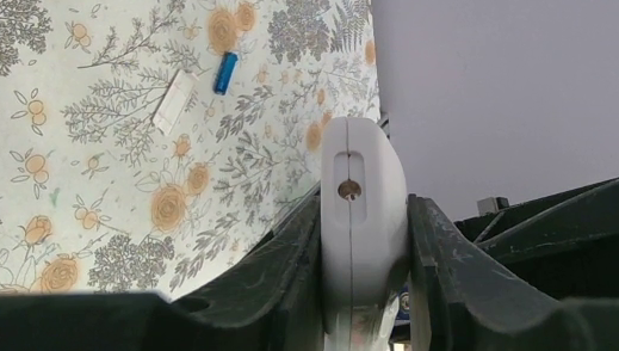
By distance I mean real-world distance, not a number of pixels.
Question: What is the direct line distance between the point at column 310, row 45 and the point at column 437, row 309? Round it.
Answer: 60 cm.

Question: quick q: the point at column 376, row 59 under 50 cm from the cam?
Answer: No.

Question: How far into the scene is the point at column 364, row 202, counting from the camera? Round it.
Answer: 11 cm.

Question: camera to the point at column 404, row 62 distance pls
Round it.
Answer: 85 cm.

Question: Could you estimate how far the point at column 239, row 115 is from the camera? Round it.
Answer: 54 cm.

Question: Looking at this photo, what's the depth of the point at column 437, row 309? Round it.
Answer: 8 cm.

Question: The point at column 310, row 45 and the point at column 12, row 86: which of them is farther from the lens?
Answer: The point at column 310, row 45.

